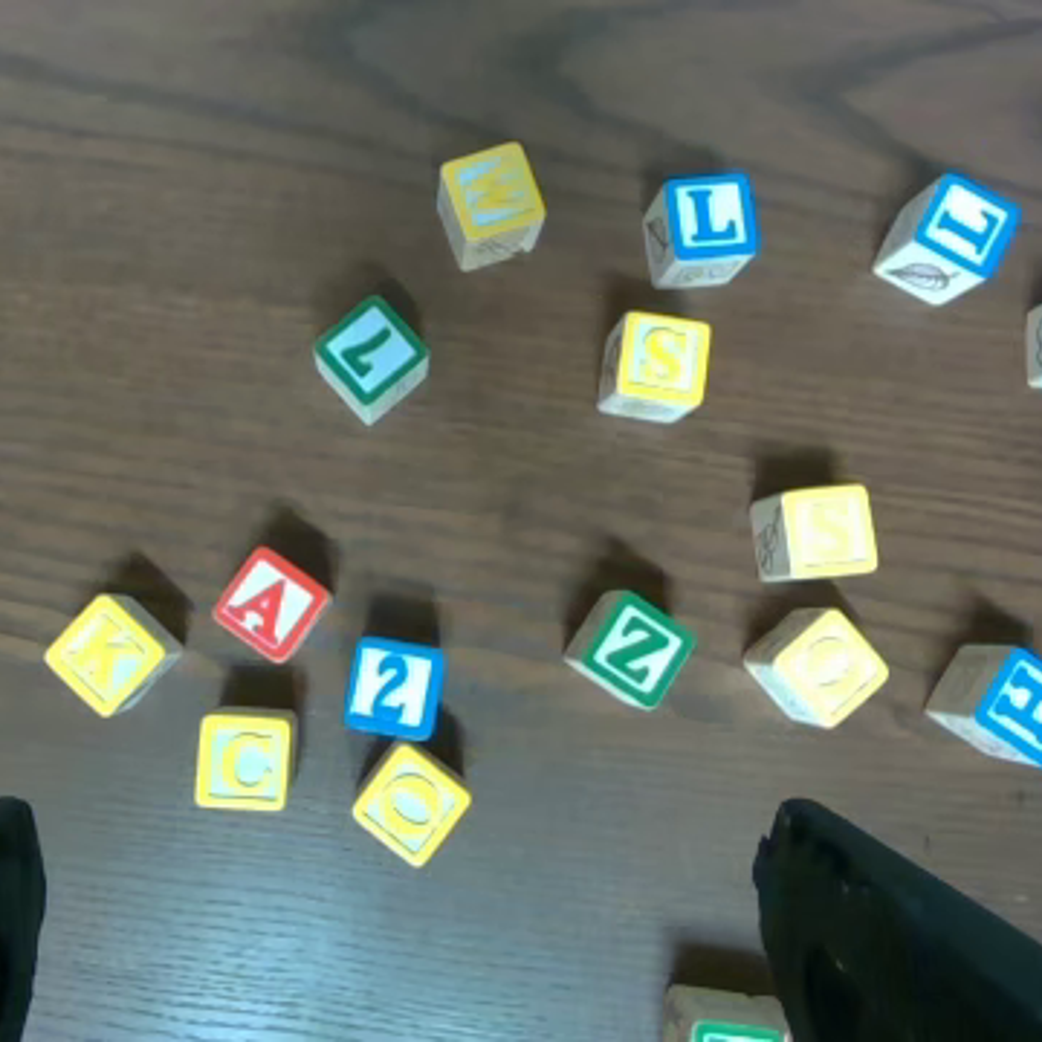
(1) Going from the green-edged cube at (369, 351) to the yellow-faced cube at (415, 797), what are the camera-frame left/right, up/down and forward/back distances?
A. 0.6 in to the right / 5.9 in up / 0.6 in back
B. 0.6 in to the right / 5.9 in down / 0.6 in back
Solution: B. 0.6 in to the right / 5.9 in down / 0.6 in back
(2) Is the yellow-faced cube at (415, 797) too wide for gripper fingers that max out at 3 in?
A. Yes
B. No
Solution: B. No
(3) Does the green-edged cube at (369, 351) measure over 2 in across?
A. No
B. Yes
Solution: A. No
